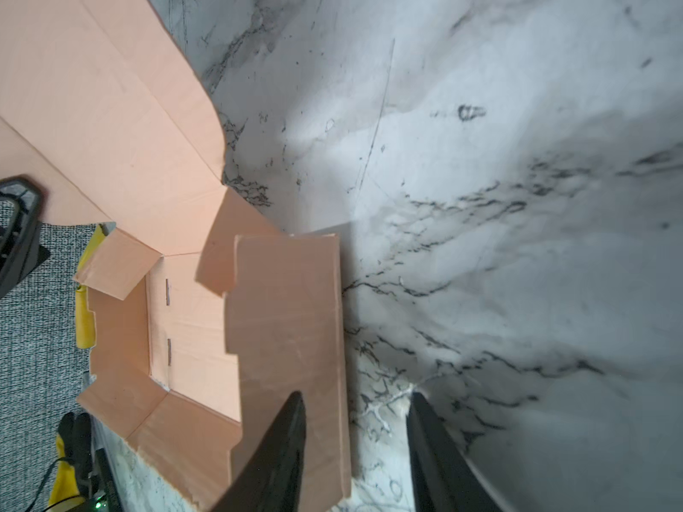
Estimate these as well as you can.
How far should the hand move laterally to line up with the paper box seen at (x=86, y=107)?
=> left: 118 mm
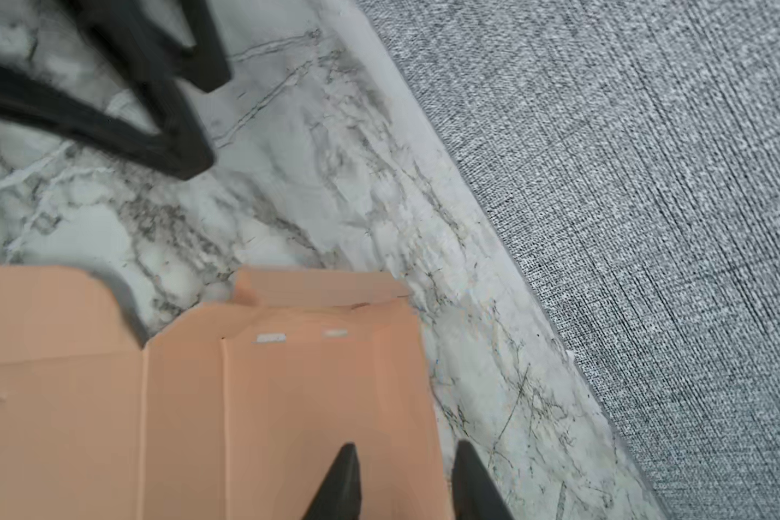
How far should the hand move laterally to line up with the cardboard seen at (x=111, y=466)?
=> left: 136 mm
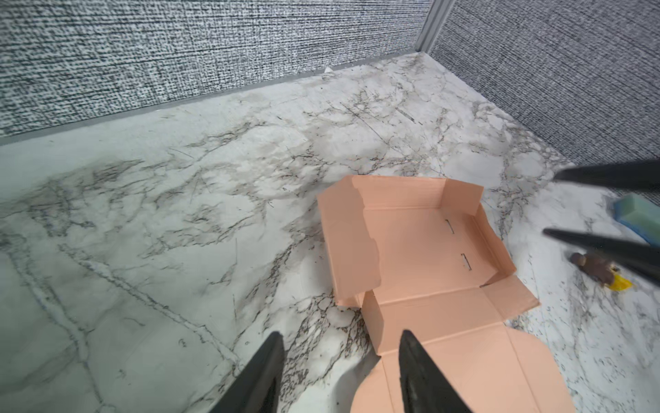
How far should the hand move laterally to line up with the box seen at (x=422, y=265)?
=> right: 92 mm
